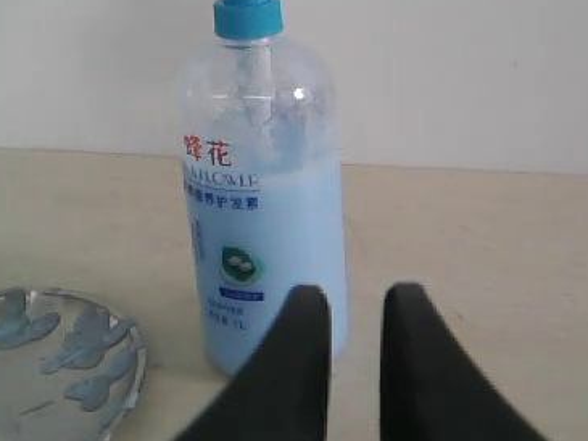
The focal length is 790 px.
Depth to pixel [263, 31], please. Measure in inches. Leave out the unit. 15.5
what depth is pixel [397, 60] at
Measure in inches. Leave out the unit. 26.0
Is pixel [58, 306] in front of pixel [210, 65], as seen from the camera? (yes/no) No.
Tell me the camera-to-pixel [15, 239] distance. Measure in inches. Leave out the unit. 26.0
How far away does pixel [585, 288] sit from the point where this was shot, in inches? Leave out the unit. 20.7
